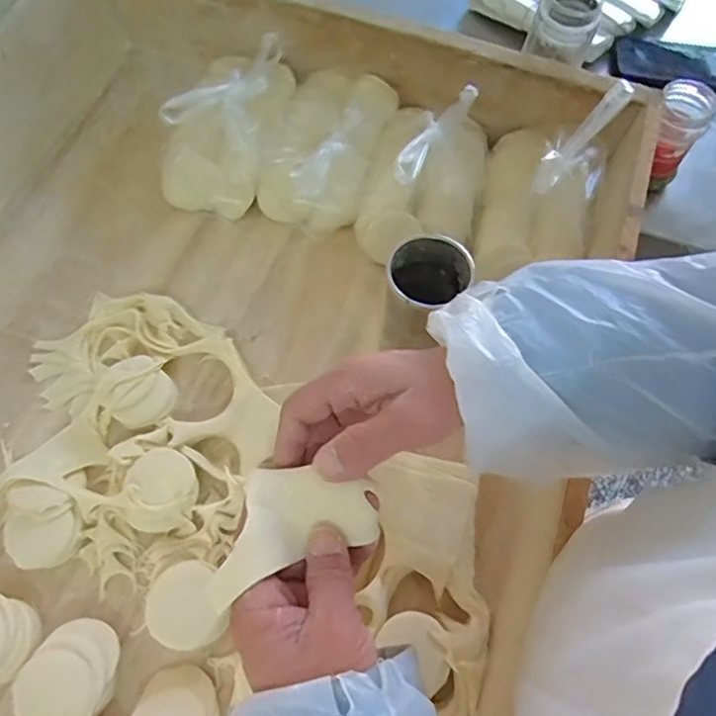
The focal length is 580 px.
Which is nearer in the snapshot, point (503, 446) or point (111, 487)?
point (503, 446)

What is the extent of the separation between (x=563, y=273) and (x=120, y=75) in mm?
647

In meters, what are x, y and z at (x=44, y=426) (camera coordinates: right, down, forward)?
(-0.290, 0.064, 0.534)

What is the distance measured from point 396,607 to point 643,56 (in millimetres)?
786

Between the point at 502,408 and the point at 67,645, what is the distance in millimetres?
381

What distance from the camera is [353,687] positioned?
0.25 m

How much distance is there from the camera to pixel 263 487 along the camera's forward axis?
0.31 metres

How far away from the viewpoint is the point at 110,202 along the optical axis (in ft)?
2.08

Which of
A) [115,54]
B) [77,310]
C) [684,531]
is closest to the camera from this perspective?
[684,531]

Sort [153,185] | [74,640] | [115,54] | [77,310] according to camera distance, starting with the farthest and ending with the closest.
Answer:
[115,54]
[153,185]
[77,310]
[74,640]

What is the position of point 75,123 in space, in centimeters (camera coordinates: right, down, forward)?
(-33.4, -27.8, 68.1)

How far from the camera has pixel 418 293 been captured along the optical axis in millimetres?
518

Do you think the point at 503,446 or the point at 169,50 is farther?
the point at 169,50

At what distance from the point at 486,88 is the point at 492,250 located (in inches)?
7.07

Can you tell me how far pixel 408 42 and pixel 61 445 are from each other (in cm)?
52.9

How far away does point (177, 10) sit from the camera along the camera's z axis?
65.5cm

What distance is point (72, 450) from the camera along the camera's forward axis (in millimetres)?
528

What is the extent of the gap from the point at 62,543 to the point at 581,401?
1.411ft

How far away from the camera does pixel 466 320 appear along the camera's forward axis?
1.009ft

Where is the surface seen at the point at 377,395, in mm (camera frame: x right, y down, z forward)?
(10, 20, 307)

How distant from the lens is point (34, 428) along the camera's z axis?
1.747 ft

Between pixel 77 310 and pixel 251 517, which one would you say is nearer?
pixel 251 517

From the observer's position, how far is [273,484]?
0.31 meters
